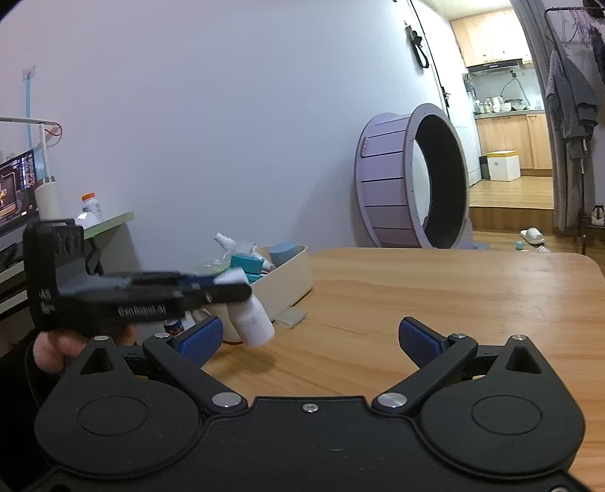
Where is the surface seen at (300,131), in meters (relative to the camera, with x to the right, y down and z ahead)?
(-0.044, -0.532, 1.184)

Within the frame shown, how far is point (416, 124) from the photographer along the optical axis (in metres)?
1.085

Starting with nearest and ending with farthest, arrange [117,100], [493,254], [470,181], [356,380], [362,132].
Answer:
[356,380], [493,254], [117,100], [362,132], [470,181]

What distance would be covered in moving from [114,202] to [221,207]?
0.399 metres

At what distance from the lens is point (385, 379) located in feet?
0.783

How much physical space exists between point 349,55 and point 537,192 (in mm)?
1892

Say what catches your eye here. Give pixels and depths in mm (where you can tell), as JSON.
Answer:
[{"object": "clear spray bottle", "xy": [224, 242]}, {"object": "wooden worktop", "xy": [416, 287], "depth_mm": 384}, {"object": "cream-coloured oblong container", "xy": [287, 282], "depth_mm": 412}]

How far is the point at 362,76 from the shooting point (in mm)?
1406

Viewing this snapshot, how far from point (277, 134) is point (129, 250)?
74.4cm

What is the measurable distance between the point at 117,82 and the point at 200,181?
0.503 m

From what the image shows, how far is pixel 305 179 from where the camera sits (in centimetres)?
123.1

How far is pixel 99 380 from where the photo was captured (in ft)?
0.166

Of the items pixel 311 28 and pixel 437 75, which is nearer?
pixel 311 28

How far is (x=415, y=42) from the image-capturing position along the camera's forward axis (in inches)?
68.12

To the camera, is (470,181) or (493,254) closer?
(493,254)

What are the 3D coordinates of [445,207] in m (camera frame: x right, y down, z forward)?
(0.864, -0.275, 1.634)

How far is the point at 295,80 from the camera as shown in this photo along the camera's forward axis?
1.131m

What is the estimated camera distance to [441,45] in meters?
2.193
